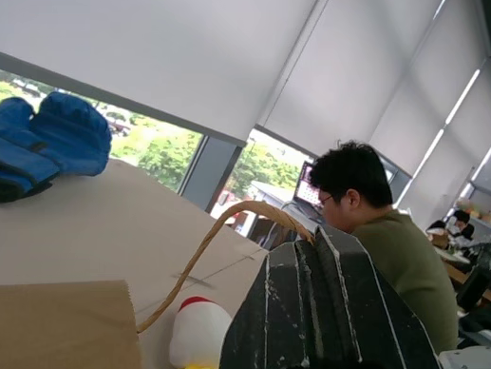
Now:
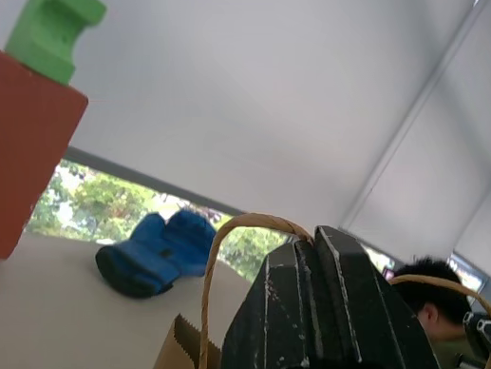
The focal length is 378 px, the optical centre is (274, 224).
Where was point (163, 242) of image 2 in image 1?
[33, 135]
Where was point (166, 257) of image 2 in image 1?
[38, 151]
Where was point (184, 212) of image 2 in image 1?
[56, 94]
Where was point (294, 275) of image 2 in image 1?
on the gripper
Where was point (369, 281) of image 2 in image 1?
on the gripper
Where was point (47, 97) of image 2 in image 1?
out of view
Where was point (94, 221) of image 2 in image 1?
out of view
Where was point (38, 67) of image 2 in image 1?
out of view
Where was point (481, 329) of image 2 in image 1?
moved
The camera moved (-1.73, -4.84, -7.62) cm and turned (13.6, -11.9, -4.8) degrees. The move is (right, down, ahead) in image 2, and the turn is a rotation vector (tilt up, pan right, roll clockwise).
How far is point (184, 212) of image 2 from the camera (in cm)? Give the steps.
Match in image 1: (56, 94)
Lens distortion: small
With the camera's turn undone = (56, 94) rotated by (-13.6, 11.9, 4.8) degrees = (165, 183)
Shift in y = 183 - 212 = -29 px
Pixels from centre = 183 - 224 = -41 px
Depth = (focal length × move down - pixels from centre × move ahead) / shift = (378 × (-4.84) - (-41) × (-7.62)) / (-29) = (-1829.52 - 312.42) / (-29) = -2141.94 / (-29) = 73.9 cm
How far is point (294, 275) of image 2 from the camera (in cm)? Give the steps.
Match in image 1: it moves with the camera, so can't triangulate
Estimated depth ≈ 7.2 cm
